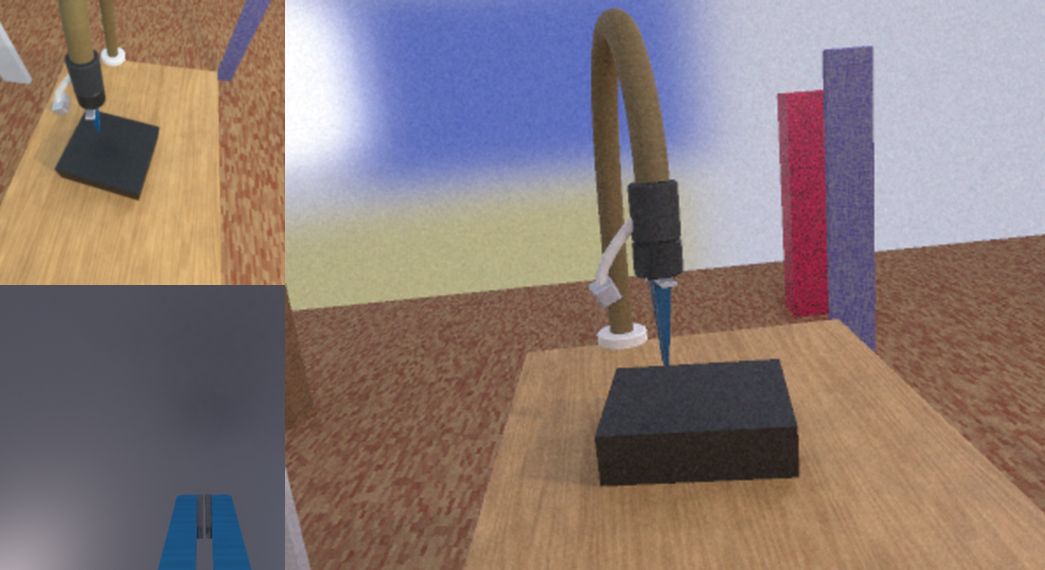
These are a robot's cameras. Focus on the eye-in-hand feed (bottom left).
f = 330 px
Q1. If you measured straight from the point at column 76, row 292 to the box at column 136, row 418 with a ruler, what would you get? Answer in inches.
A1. I get 2.0 inches.

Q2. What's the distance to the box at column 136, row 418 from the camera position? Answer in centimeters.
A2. Approximately 13.7 centimeters.

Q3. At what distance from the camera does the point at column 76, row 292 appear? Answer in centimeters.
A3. Estimated at 12.4 centimeters.

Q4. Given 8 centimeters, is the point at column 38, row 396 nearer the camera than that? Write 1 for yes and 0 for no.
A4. 0

